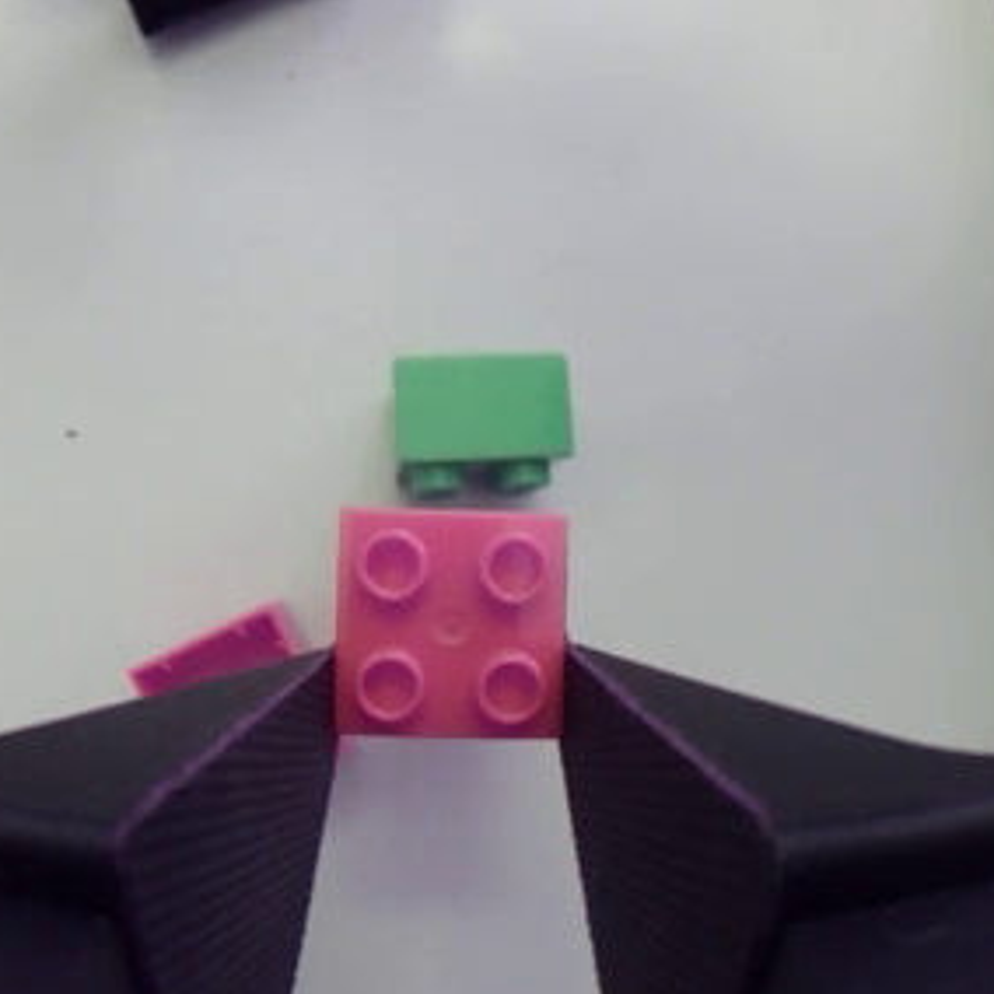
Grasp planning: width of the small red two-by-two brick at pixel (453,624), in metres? I'd estimate 0.031 m.
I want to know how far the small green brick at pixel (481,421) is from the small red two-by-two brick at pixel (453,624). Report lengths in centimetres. About 4.4 cm.
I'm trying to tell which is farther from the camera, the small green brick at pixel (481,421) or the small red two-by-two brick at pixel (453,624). Looks like the small green brick.
